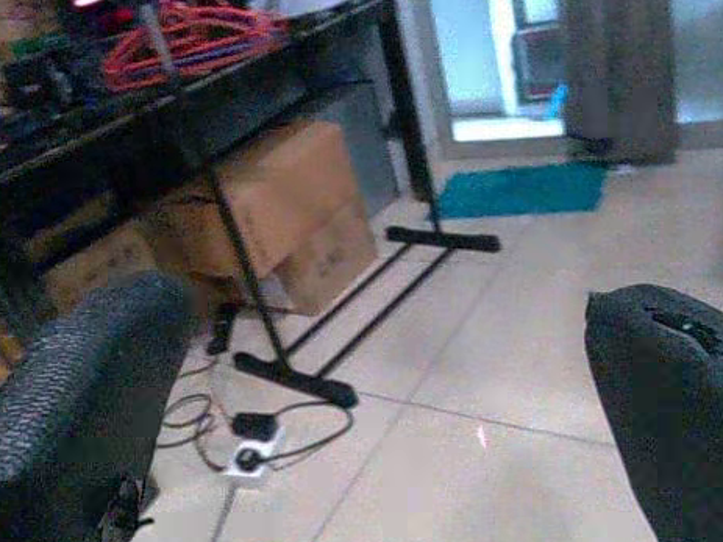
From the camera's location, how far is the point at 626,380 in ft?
0.28

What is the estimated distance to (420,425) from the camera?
1.22 meters

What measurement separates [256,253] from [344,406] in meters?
0.39

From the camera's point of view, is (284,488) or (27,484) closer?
(27,484)

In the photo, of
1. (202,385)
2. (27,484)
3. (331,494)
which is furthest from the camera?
(202,385)

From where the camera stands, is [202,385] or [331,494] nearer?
[331,494]

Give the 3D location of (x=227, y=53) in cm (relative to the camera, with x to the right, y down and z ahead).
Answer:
(-23.7, -38.3, 111.2)

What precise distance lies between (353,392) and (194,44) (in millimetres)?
732

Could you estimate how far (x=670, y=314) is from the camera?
79 mm

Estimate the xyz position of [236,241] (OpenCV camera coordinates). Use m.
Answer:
(-0.244, -0.057, 1.240)

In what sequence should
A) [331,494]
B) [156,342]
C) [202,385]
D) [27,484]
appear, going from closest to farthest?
1. [27,484]
2. [156,342]
3. [331,494]
4. [202,385]

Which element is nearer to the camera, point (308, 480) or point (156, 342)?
point (156, 342)

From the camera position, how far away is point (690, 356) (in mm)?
75

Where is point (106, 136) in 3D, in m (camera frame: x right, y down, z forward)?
(-0.436, -0.230, 1.073)

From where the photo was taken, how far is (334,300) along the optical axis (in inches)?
64.76

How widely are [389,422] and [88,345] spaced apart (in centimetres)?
121.1

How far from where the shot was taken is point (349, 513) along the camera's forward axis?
1092 mm

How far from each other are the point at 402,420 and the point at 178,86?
0.74 meters

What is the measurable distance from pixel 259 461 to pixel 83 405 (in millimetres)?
1180

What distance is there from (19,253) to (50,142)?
18.9 centimetres

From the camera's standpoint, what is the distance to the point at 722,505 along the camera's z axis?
0.236 ft

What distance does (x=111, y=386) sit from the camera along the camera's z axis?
0.232ft

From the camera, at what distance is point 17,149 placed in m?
1.04
